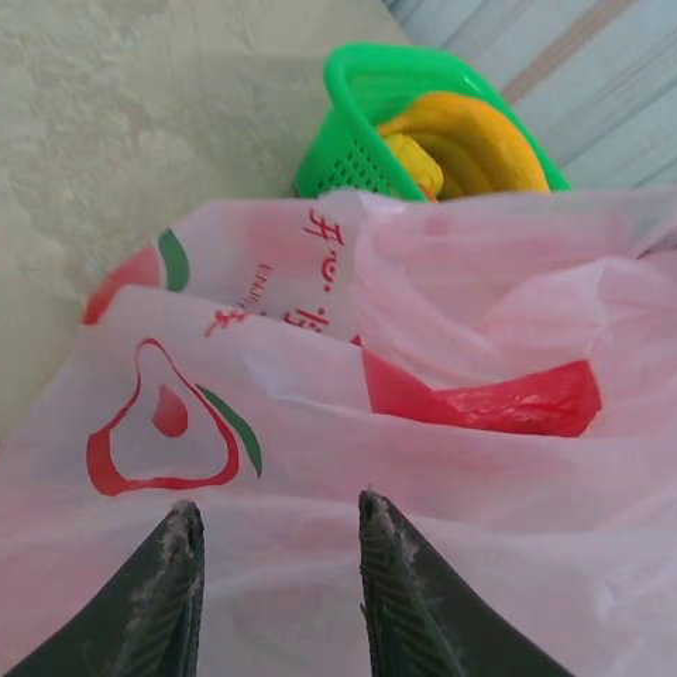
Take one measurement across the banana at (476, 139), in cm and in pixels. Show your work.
Physical size ≈ 12.3 cm
Opposite edges: (409, 107), (543, 172)
Size in the image = √((543 - 409)² + (172 - 107)²) = 149 px
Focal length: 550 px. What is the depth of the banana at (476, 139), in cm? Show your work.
Distance = focal length · physical size / size in the image = 550 · 12.3 / 149 = 45.4 cm
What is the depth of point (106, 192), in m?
0.328
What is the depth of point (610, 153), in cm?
67.6
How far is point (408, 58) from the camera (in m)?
0.441
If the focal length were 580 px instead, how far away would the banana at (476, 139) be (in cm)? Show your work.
Distance = focal length · physical size / size in the image = 580 · 12.3 / 149 = 47.9 cm
